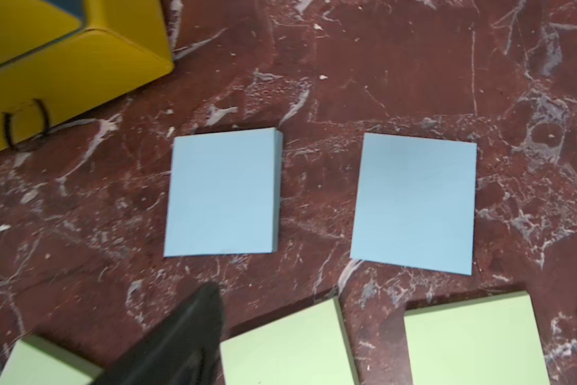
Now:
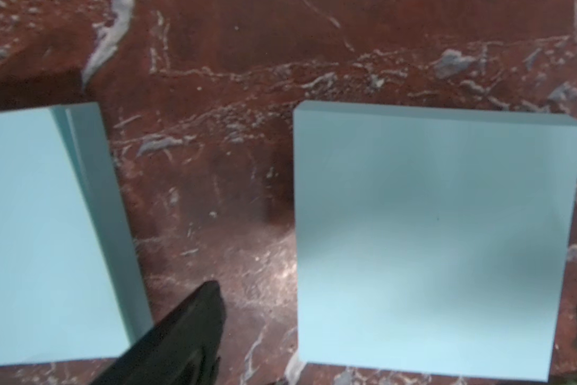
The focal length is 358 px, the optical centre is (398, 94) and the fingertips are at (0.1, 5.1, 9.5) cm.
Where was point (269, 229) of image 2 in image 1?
[343, 194]
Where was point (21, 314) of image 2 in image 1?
[228, 225]
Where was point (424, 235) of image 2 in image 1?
[412, 189]
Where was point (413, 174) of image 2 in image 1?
[409, 160]
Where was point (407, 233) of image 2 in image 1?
[405, 187]
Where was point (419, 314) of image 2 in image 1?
[408, 231]
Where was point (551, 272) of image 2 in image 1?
[464, 214]
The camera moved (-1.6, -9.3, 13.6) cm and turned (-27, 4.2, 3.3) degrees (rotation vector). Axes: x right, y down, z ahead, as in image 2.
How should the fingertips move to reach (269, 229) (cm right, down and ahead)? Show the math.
Same point in image 1: (343, 194)
Lens distortion: small
Without the rotation = (343, 194) rotated by (27, -4.2, -3.3) degrees = (318, 26)
Parallax in y = 26 - 229 = -203 px
Pixels from centre = 26 - 94 = -68 px
Depth = (focal length × move down - pixels from centre × move ahead) / parallax = (358 × (-9.3) - (-68) × 13.6) / (-203) = (-3329.4 - (-924.8)) / (-203) = -2404.6 / (-203) = 11.8 cm
Right of the camera ≈ -4.2 cm
Down from the camera ≈ 4.1 cm
Offset = (right, down, depth) - fingertips = (-4.2, 4.1, 11.8) - (0.1, 5.1, 9.5) = (-4.3, -1.0, 2.3) cm
Would the fingertips close on that exact spot? no
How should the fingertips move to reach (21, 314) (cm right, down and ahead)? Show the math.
Same point in image 1: (228, 225)
Lens distortion: small
Without the rotation = (228, 225) rotated by (27, -4.2, -3.3) degrees = (209, 62)
Parallax in y = 62 - 314 = -252 px
Pixels from centre = 62 - 94 = -32 px
Depth = (focal length × move down - pixels from centre × move ahead) / parallax = (358 × (-9.3) - (-32) × 13.6) / (-252) = (-3329.4 - (-435.2)) / (-252) = -2894.2 / (-252) = 11.5 cm
Right of the camera ≈ -12.1 cm
Down from the camera ≈ 6.6 cm
Offset = (right, down, depth) - fingertips = (-12.1, 6.6, 11.5) - (0.1, 5.1, 9.5) = (-12.2, 1.5, 2.0) cm
Would the fingertips close on that exact spot? no
